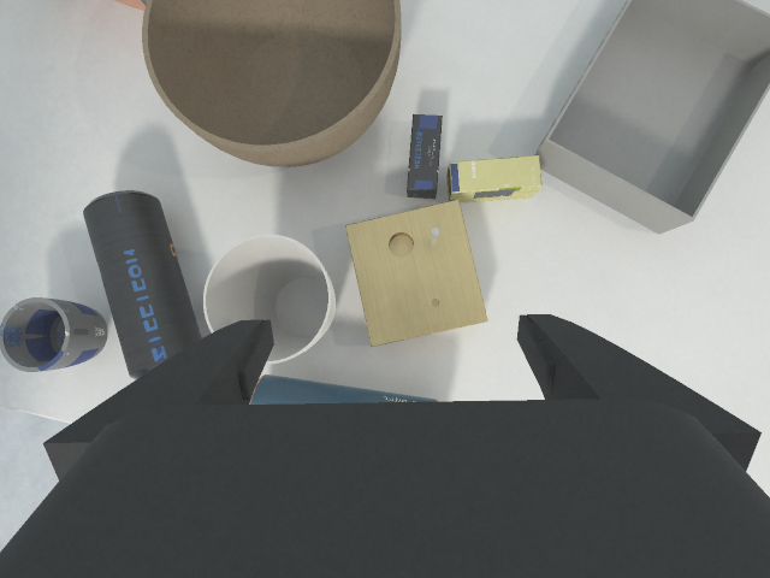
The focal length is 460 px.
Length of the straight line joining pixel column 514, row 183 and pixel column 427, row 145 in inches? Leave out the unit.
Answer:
2.8
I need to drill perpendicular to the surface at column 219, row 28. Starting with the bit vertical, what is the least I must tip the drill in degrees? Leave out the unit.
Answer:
64
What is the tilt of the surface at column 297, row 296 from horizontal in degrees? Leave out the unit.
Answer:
0
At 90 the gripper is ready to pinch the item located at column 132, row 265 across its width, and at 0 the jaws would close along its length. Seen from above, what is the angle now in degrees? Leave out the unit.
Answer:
72
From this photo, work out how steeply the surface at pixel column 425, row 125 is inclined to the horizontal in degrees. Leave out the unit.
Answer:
0
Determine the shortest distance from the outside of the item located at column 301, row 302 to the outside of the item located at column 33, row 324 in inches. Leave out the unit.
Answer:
4.9
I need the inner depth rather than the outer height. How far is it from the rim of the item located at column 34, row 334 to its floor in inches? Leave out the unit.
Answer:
1.7
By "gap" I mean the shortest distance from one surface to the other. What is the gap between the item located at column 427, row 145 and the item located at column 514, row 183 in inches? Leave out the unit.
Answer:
0.3
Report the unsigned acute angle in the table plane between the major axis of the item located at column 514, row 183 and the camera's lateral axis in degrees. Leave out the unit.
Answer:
3
